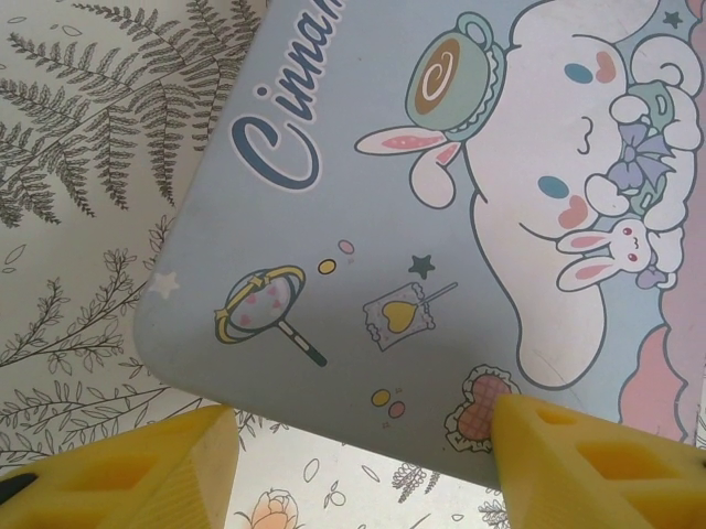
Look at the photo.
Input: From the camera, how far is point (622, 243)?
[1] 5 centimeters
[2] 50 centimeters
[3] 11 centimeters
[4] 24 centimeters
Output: [3]
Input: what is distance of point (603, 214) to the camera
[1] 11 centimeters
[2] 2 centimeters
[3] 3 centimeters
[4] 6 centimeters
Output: [1]
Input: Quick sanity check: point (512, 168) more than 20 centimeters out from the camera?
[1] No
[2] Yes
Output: [1]
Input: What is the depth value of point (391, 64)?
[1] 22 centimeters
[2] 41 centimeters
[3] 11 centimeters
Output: [3]
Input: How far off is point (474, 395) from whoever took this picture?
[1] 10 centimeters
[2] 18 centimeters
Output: [1]
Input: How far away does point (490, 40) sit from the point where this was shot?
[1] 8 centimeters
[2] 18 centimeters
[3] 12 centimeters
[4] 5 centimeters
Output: [3]
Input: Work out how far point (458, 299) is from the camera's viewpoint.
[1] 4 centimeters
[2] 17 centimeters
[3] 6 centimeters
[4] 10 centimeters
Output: [4]
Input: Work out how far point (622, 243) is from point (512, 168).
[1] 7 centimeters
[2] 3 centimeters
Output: [2]
